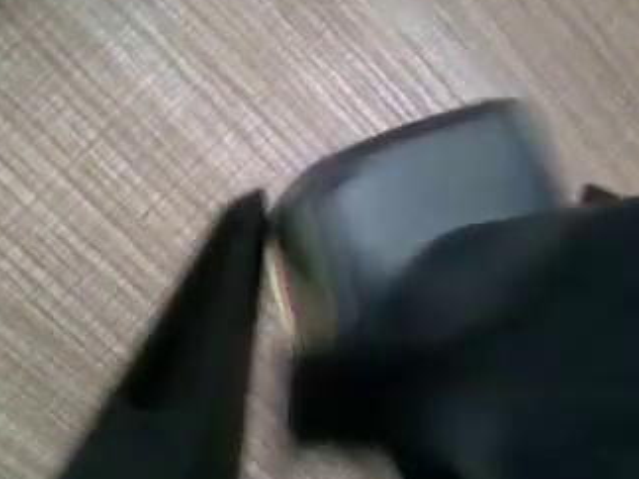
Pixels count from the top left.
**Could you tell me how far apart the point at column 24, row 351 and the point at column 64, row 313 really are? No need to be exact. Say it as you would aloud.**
fourteen millimetres

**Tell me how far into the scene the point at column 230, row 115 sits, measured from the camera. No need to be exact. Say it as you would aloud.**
one hundred eighty millimetres

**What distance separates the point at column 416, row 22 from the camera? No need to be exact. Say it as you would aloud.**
one hundred eighty-five millimetres

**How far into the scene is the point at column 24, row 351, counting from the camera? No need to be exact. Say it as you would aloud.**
one hundred seventy-six millimetres

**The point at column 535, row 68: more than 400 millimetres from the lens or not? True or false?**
false

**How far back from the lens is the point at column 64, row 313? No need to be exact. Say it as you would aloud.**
one hundred seventy-seven millimetres

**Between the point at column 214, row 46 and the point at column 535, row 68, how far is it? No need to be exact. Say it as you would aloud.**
ninety-three millimetres

